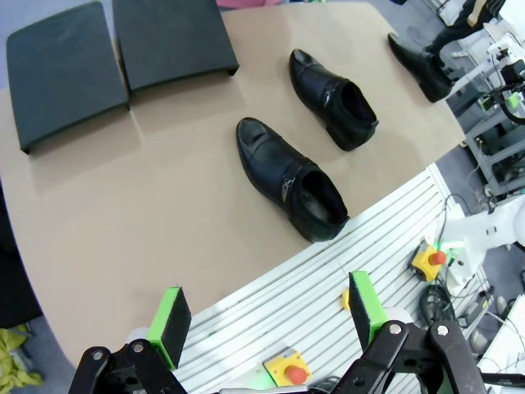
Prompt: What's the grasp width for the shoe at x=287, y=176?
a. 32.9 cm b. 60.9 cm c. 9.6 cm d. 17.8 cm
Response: c

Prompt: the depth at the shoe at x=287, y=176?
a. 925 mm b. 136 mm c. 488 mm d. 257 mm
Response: c

